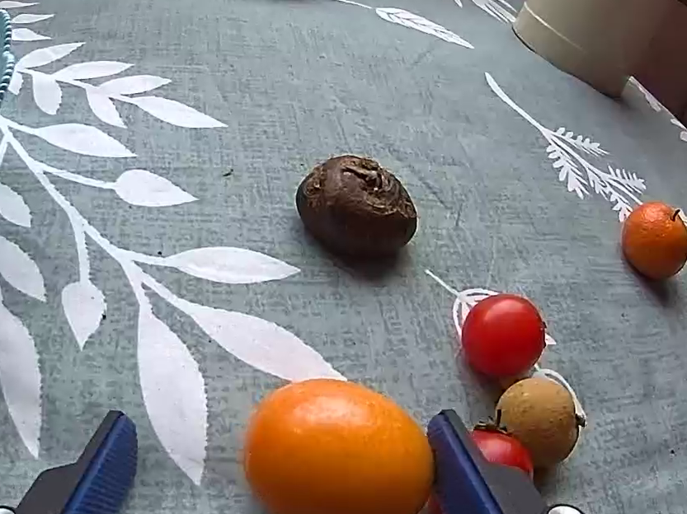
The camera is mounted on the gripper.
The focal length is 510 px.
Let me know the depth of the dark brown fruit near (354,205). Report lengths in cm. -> 16.4
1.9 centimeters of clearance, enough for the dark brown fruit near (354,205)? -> Nope
